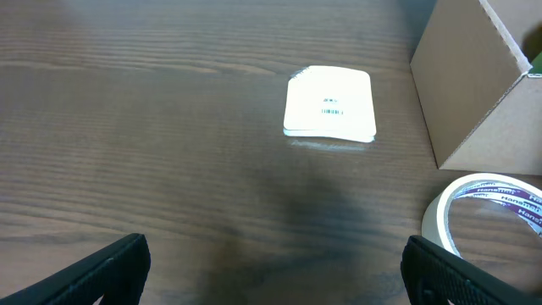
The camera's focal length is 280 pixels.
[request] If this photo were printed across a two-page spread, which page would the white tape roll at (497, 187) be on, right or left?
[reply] right
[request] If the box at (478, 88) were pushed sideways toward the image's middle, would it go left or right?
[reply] left
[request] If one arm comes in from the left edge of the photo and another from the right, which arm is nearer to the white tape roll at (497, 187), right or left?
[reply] right
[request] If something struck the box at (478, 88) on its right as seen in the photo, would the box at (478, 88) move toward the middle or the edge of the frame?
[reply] the middle
